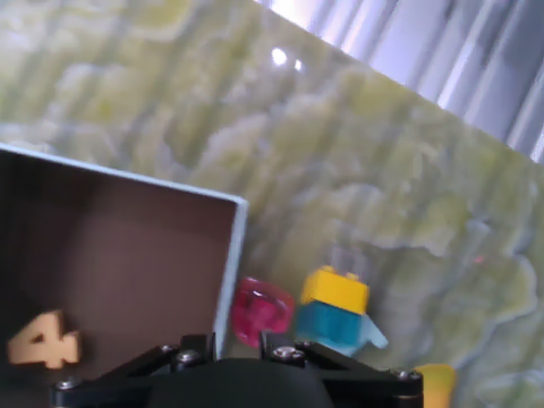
The spot at pixel (434, 161) is how far from the camera? -> 37.2 cm
The spot at pixel (477, 229) is how far from the camera? -> 37.5 cm
The spot at pixel (9, 209) is how far from the camera? -> 32.8 cm
The spot at pixel (363, 44) is how far from the camera? -> 36.8 cm
The spot at pixel (119, 163) is how far from the camera? -> 34.1 cm
The spot at pixel (390, 238) is how far from the camera? -> 36.6 cm
The spot at pixel (9, 209) and the spot at pixel (119, 163): distance? -> 7.6 cm
